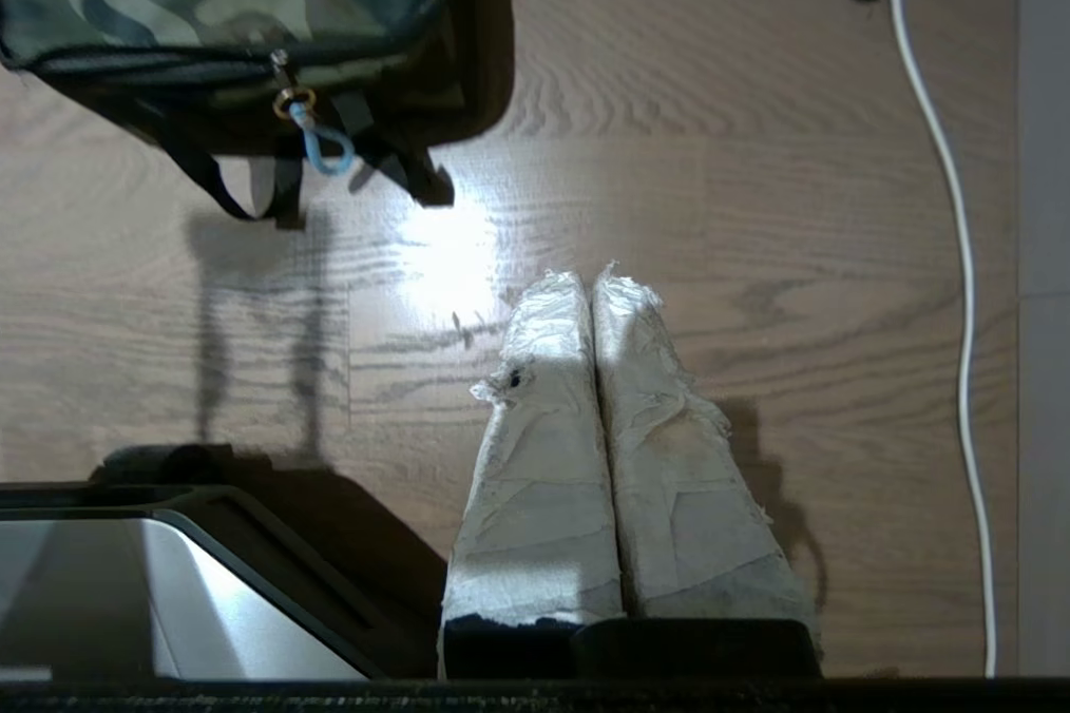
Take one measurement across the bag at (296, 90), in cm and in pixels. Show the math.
Actual span ≈ 34.9 cm
Edge pixels: (58, 90), (509, 90)
Apparent span = 509 - 58 = 451 px
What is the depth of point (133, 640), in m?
0.373
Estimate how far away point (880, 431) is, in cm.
60.4
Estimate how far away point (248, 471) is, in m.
0.629
